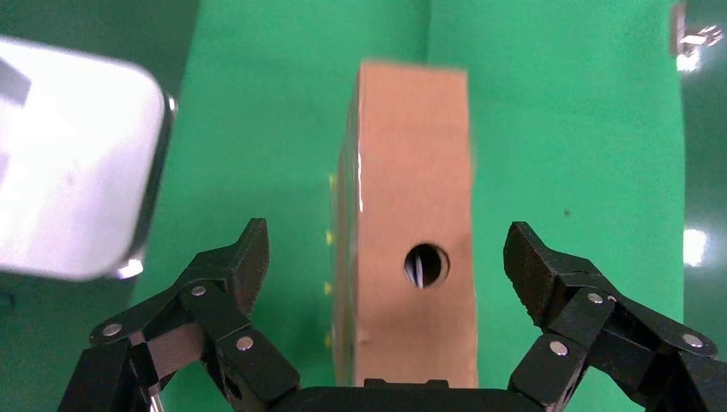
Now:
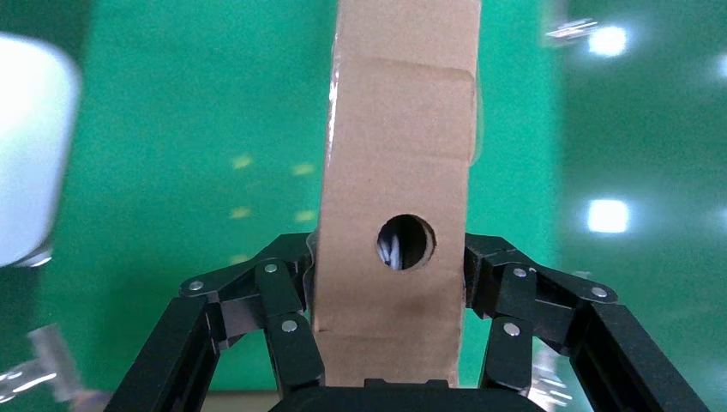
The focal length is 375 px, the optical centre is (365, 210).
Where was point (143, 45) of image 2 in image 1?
[241, 58]
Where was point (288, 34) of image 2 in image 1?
[385, 46]
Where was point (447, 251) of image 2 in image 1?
moved
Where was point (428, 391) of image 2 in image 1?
on the gripper
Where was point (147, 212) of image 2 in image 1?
[234, 229]
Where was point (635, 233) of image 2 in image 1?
out of view
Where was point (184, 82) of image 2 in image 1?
[278, 96]
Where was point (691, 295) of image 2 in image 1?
out of view
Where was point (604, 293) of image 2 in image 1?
on the gripper
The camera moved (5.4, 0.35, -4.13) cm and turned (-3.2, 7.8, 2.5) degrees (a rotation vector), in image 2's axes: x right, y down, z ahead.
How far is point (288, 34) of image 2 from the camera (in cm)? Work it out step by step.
Match in image 1: (385, 46)
Lens distortion: small
With the camera's turn undone = (385, 46) rotated by (3.2, -7.8, -2.5) degrees = (326, 20)
Parallax in x = 326 − 288 = 38 px
Pixels from centre = 326 − 365 = -39 px
Depth = (focal length × move right − pixels from centre × move ahead) / parallax = (375 × 5.4 − (-39) × (-4.13)) / 38 = (2025 − 161.07) / 38 = 1863.93 / 38 = 49.1 cm
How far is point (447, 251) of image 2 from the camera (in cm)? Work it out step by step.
Match in image 1: it moved, so can't triangulate
Depth ≈ 12.6 cm
